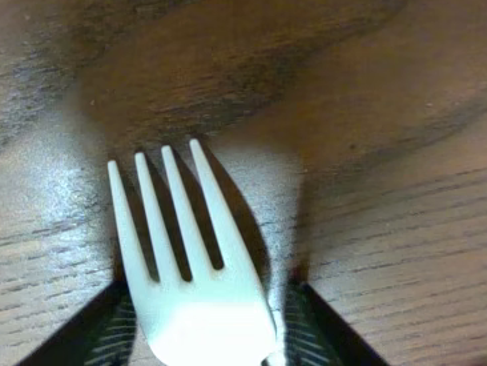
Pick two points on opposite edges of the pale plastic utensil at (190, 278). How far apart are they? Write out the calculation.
Physical size ≈ 2.5 cm
Edge pixels: (131, 297), (251, 259)
Size in the image = √((251 − 131)² + (297 − 259)²) = 126 px
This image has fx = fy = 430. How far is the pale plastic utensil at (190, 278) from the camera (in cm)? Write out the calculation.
Depth = focal length × physical size / size in the image = 430 × 2.5 / 126 = 8.5 cm
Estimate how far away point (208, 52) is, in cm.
6.9
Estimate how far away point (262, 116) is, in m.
0.07
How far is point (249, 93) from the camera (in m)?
0.07
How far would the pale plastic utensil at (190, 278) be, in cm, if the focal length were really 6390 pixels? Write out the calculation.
Depth = focal length × physical size / size in the image = 6390 × 2.5 / 126 = 126.8 cm
